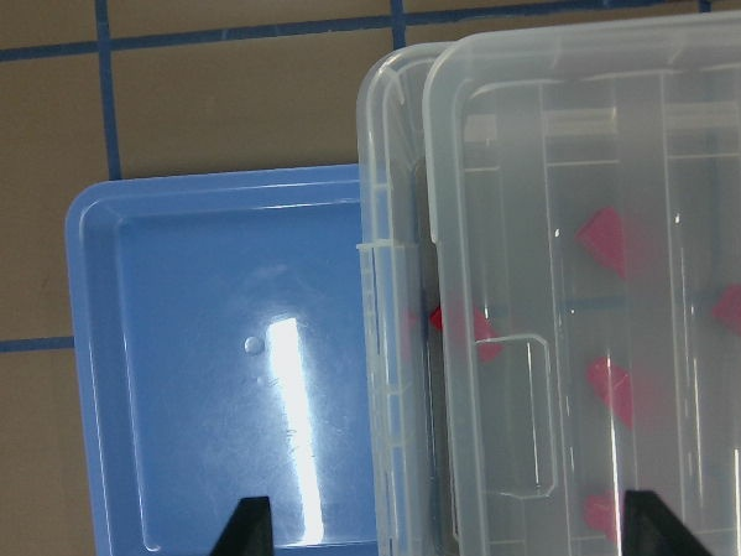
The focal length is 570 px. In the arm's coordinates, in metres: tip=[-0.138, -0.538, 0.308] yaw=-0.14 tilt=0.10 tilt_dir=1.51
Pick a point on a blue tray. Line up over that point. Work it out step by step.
Blue tray: pixel (218, 322)
Going straight down, the gripper lands at: (421, 365)
Offset right in the image ≈ -0.166 m
Offset up in the image ≈ 0.037 m
Image right, in the arm's axes = (cos(yaw), sin(yaw)) = (cos(-0.14), sin(-0.14)) = (0.990, -0.140)
Image up, in the arm's axes = (-sin(yaw), cos(yaw)) = (0.140, 0.990)
Move = offset right * image right + offset up * image up = -0.166 * (0.990, -0.140) + 0.037 * (0.140, 0.990) = (-0.159, 0.060) m
New position = tip + move = (-0.138, -0.538) + (-0.159, 0.060) = (-0.297, -0.478) m
Distance to move = sqrt((-0.159)^2 + 0.060^2) = 0.170 m
Lined up to begin with (within 0.02 m)? 0.170 >= 0.02, so no
